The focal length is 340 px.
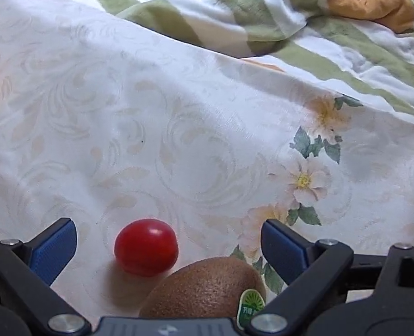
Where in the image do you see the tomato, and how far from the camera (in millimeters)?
[146, 247], 161 millimeters

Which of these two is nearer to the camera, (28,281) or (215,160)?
(28,281)

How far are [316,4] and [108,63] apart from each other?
1.543 ft

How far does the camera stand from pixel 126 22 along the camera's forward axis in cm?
27.9

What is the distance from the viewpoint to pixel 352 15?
574 mm

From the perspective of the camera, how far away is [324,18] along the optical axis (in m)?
0.571

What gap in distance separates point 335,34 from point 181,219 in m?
0.520

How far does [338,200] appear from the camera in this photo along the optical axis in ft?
0.667

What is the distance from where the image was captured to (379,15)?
0.575 meters

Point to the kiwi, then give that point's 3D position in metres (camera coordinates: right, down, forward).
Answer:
[204, 290], at (0.000, 0.053, 0.142)

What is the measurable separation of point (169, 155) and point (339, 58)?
443mm

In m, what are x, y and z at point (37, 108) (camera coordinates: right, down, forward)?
(-0.115, -0.040, 0.214)

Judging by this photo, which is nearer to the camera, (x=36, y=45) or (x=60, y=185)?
(x=60, y=185)

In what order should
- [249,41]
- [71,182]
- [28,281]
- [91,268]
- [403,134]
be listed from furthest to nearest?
[249,41] → [403,134] → [71,182] → [91,268] → [28,281]

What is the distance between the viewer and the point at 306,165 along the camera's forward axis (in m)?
0.214

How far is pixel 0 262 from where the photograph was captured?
2.92 inches

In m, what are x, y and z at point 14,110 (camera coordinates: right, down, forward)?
(-0.133, -0.039, 0.211)

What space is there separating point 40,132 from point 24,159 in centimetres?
2.1

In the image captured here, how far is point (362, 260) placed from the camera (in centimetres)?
9.0
